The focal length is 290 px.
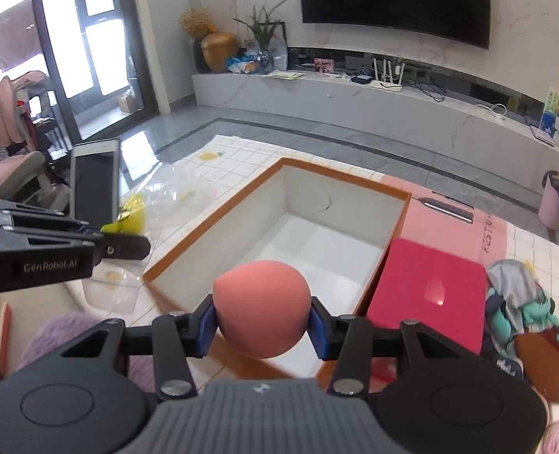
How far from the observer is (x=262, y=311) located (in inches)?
4.46

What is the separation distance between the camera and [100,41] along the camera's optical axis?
5.963ft

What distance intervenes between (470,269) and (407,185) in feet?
1.120

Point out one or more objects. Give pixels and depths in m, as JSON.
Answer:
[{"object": "pink mat", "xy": [474, 220], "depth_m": 0.484}, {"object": "pink foam ball", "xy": [261, 305], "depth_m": 0.114}]

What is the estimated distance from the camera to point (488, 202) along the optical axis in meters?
1.174

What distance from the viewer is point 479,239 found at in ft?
1.473

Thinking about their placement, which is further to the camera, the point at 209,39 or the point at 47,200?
the point at 209,39

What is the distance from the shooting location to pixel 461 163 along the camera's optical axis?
142.8 centimetres

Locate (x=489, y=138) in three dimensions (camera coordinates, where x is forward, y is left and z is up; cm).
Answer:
(126.5, -116.5, 49.0)

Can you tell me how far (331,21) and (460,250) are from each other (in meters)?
1.719

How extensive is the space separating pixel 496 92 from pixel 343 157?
3.629 ft

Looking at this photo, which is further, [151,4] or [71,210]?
[151,4]

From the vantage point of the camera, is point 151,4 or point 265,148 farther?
point 151,4

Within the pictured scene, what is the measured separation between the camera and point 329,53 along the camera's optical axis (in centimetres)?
178.4

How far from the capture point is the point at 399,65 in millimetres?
1521

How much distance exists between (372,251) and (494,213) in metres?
1.099

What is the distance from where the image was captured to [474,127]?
128.9cm

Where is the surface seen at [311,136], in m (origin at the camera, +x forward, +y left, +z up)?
(1.731, -0.200, 0.549)
